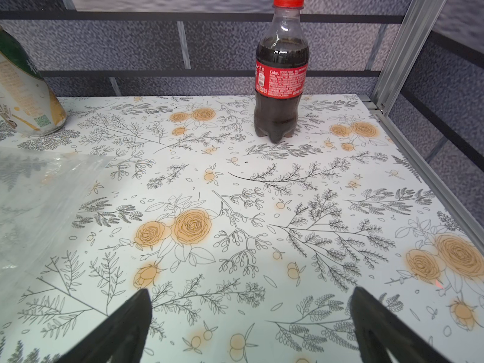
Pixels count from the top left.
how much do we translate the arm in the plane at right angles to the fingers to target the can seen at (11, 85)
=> left: 29.4 centimetres / up: 7.7 centimetres
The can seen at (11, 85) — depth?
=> 25.0 centimetres
